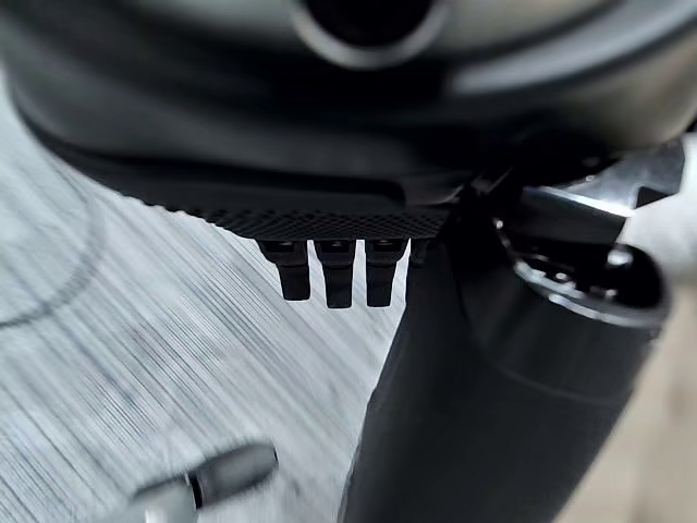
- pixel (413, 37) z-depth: 4 centimetres
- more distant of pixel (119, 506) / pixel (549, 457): pixel (119, 506)
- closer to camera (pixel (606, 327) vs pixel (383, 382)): pixel (606, 327)
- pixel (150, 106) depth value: 5 centimetres
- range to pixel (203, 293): 59 centimetres
